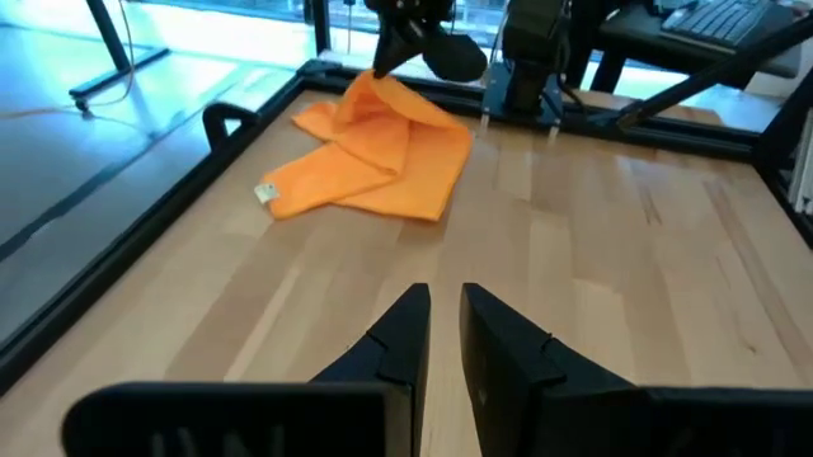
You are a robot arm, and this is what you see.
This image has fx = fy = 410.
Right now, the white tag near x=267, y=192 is 404 millimeters from the gripper tips.
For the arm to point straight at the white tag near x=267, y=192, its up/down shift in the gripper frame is 61 millimeters down.
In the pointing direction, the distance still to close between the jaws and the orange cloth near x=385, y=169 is 421 millimeters.
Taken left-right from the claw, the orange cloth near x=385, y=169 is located 43 millimeters left.
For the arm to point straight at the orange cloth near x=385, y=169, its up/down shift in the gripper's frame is 48 millimeters down.
